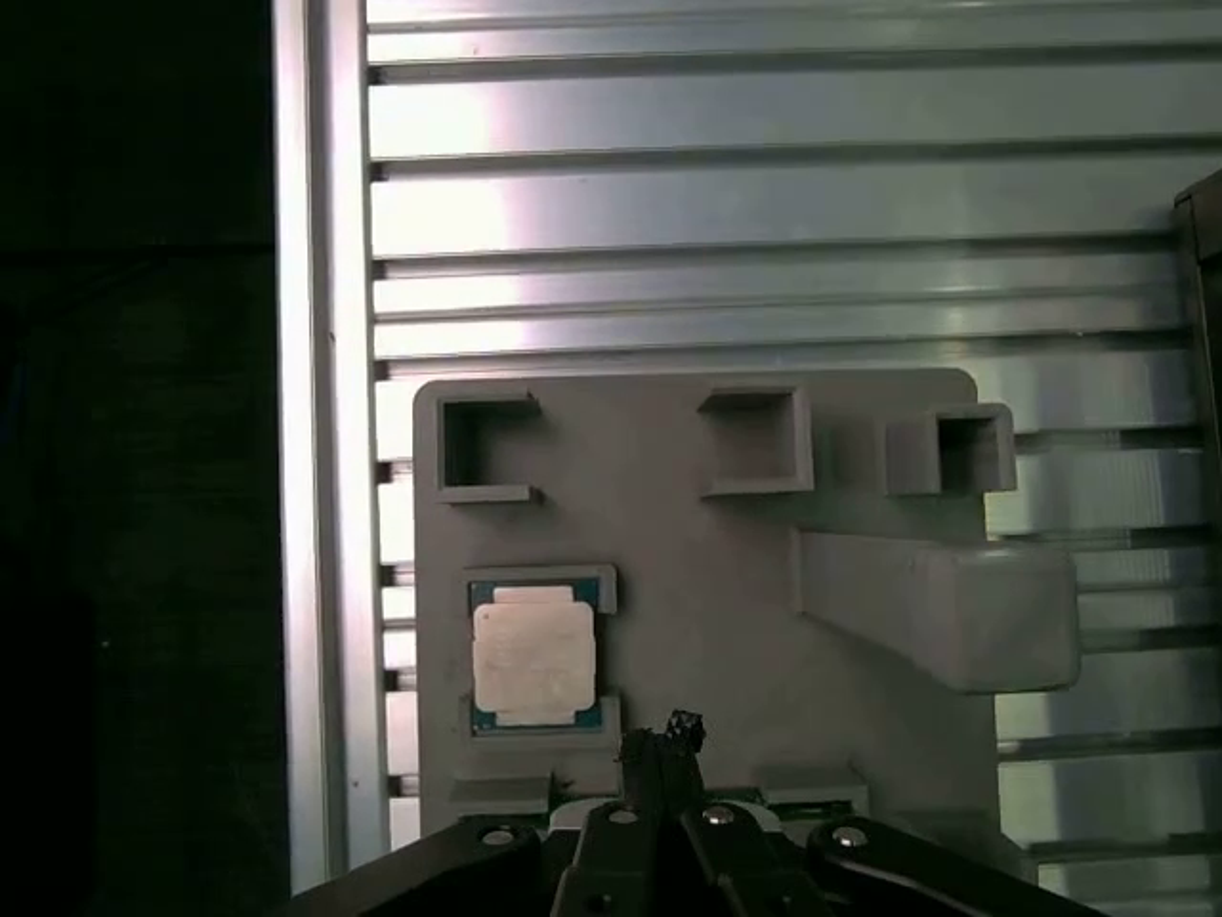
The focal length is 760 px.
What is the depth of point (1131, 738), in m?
0.29
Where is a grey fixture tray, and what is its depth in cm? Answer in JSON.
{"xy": [726, 440], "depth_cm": 28.8}
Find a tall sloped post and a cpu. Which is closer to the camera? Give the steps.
Tall sloped post: at (936, 604), depth: about 15.2 cm
Cpu: at (533, 654), depth: about 26.9 cm
Depths: 15.2 < 26.9
Answer: tall sloped post
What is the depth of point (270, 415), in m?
1.13
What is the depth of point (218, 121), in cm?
114.6
